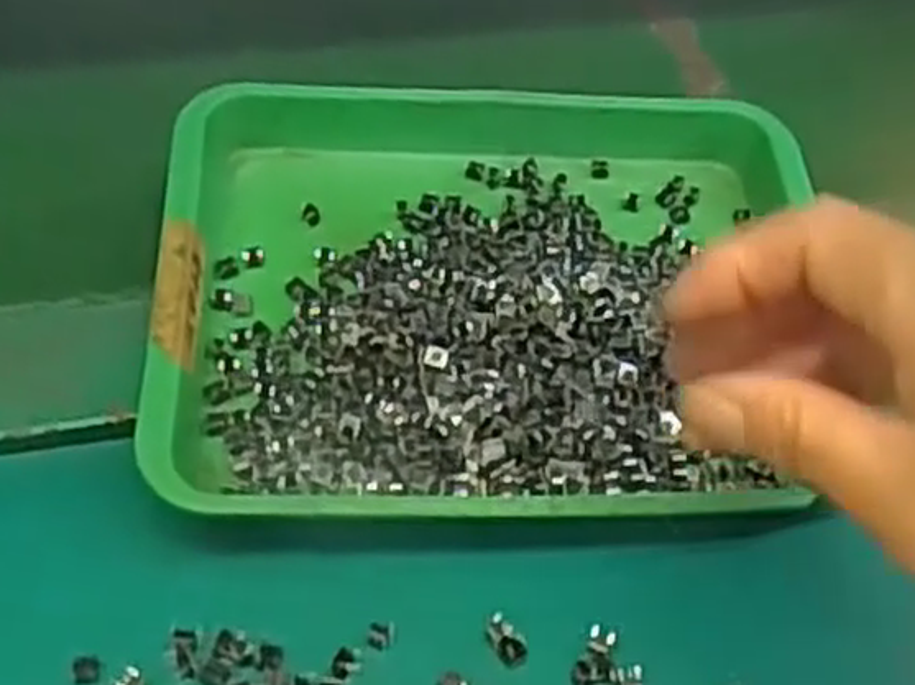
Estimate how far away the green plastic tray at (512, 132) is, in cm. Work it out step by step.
Edges: (169, 184), (811, 197)
Real size ≈ 20.7 cm
Apparent size = √((811 − 169)² + (197 − 184)²) = 642 px
Focal length ≈ 1200 px
Depth = focal length × real size ÷ apparent size = 1200 × 20.7 ÷ 642 = 38.7 cm
